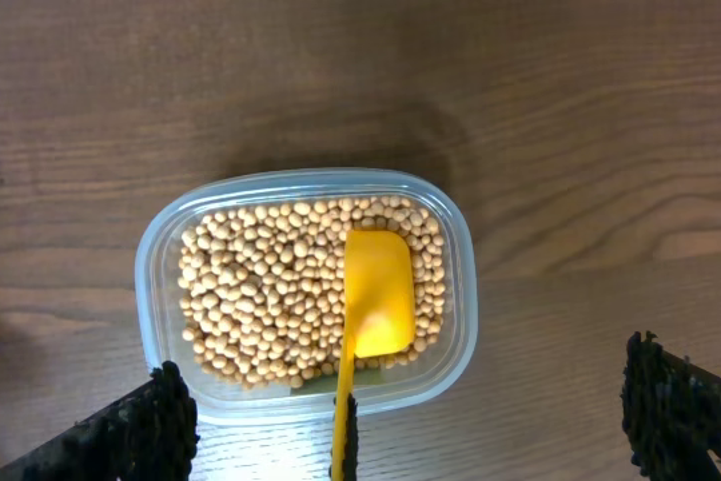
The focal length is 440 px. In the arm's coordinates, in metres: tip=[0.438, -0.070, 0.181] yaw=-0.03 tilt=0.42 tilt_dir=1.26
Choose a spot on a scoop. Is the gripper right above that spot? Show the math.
Scoop: at (377, 261)
Where the gripper would land: (363, 305)
Error right in the picture ≈ 0.006 m
Error up in the picture ≈ 0.021 m
Picture right, in the arm's axes = (cos(yaw), sin(yaw)) = (cos(-0.03), sin(-0.03)) = (1.000, -0.030)
Picture up, in the arm's axes = (-sin(yaw), cos(yaw)) = (0.030, 1.000)
Move = error right × picture right + error up × picture up = 0.006 × (1.000, -0.030) + 0.021 × (0.030, 1.000) = (0.007, 0.021) m
Target = tip + move = (0.438, -0.070) + (0.007, 0.021) = (0.445, -0.049) m
Length of the move = √(0.007² + 0.021²) = 0.022 m
Lined up (within 0.02 m)? 0.022 ≥ 0.02, so no
